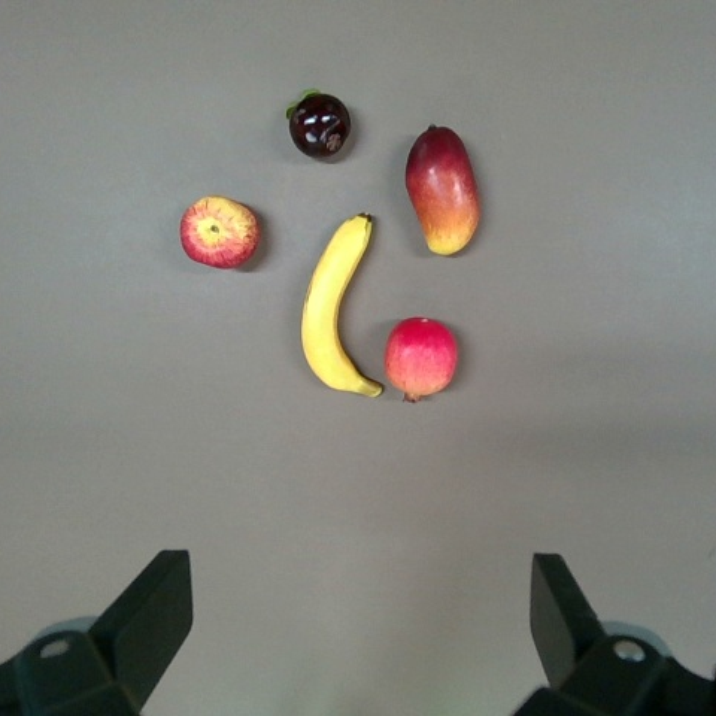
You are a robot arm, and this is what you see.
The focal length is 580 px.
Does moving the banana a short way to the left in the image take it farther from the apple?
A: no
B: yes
A: no
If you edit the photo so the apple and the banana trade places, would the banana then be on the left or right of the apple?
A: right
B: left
B: left
